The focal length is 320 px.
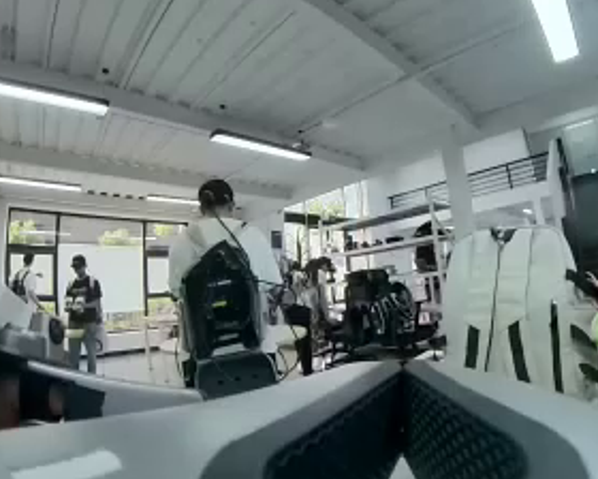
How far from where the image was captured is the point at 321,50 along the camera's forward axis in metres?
2.360

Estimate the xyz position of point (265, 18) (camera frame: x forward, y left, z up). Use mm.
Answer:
(2041, 321, 1527)

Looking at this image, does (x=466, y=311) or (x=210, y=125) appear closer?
(x=466, y=311)

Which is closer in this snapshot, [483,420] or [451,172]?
[483,420]

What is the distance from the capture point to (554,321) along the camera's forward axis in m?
0.476

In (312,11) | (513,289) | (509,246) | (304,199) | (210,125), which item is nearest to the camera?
(513,289)

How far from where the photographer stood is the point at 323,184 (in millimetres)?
4903

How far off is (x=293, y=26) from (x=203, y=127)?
1560mm

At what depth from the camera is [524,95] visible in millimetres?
2758

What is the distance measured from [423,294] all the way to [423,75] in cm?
239.3

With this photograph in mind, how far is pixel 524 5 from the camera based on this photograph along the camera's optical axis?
5.180 feet

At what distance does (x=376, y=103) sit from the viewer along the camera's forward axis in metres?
3.125

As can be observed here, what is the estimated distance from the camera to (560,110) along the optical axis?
8.319 feet

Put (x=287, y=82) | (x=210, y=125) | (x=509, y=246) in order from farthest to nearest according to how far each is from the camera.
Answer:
(x=210, y=125), (x=287, y=82), (x=509, y=246)

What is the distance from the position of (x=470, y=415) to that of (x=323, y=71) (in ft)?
9.850

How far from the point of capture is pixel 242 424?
0.069 meters

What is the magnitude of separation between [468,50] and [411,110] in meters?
1.063

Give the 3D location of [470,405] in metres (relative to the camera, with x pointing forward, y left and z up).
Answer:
(0.067, -0.039, -0.042)

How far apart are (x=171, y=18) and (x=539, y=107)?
12.024 ft

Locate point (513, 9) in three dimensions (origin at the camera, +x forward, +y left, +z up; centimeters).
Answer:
(164.5, -146.8, 172.1)

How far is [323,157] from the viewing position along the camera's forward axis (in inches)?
164.49

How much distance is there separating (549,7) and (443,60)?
3.892 feet

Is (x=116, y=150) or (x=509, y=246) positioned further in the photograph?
(x=116, y=150)
